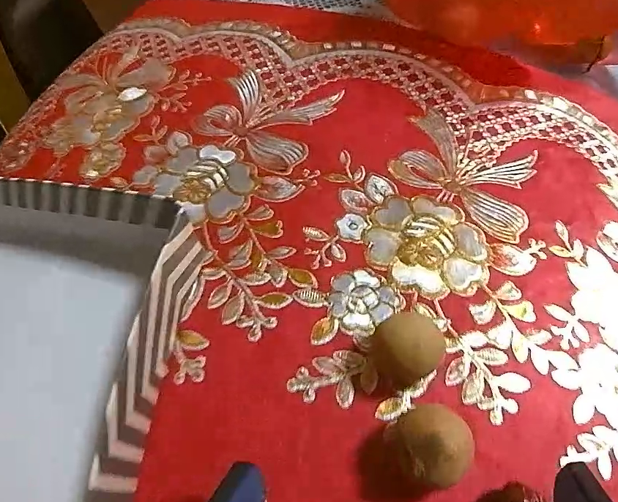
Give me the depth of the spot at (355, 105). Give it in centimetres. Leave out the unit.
23.2
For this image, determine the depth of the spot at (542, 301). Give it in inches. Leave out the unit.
6.7
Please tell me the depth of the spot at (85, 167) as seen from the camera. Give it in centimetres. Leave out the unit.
22.3
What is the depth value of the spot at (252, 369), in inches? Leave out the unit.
6.3
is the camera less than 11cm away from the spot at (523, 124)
No
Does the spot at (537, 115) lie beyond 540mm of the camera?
No
